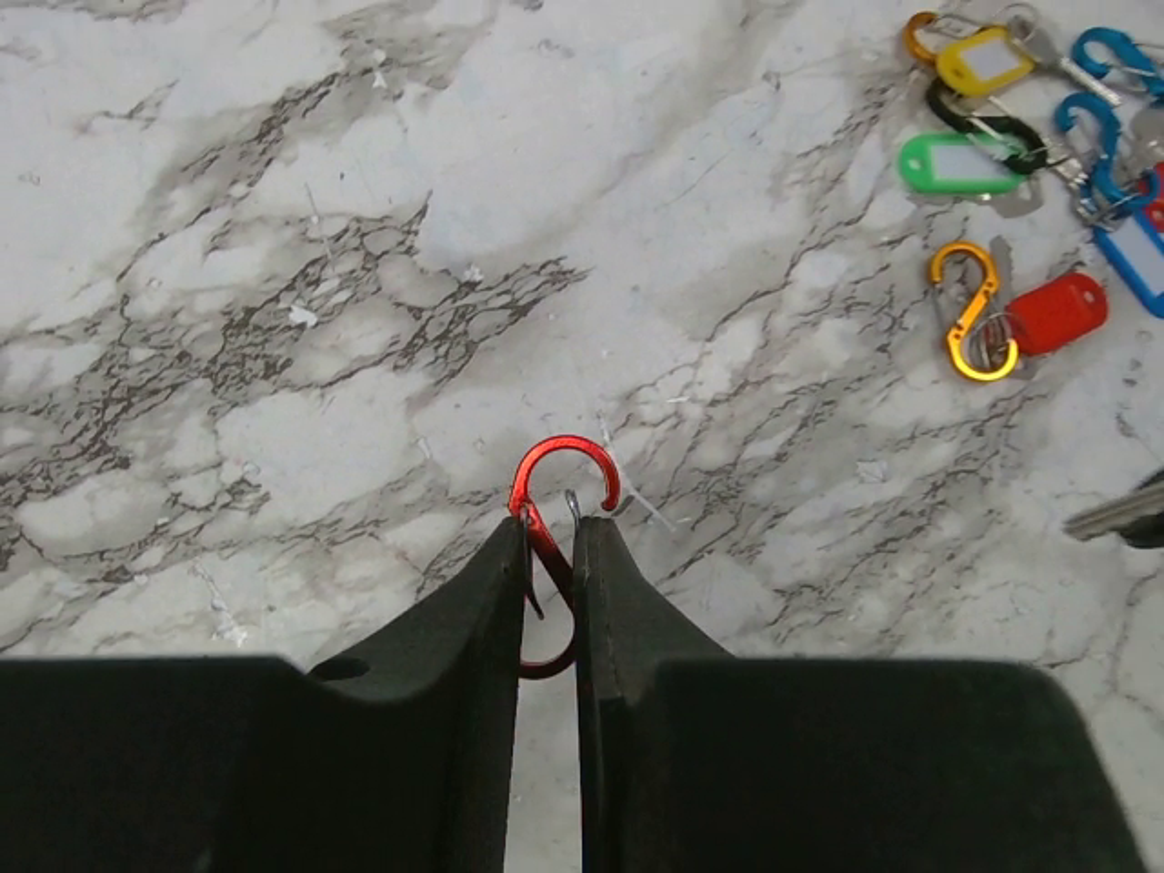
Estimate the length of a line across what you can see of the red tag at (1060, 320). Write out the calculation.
Physical size ≈ 2.2 cm
Edges: (1044, 284), (1070, 340)
Apparent size = √((1070 − 1044)² + (340 − 284)²) = 62 px
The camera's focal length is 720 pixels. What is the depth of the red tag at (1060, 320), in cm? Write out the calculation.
Distance = focal length × physical size ÷ apparent size = 720 × 2.2 ÷ 62 = 25.5 cm
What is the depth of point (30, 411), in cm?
21.0
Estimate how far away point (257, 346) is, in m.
0.221
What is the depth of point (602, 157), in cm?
24.5
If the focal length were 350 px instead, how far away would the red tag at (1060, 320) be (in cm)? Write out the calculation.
Distance = focal length × physical size ÷ apparent size = 350 × 2.2 ÷ 62 = 12.4 cm
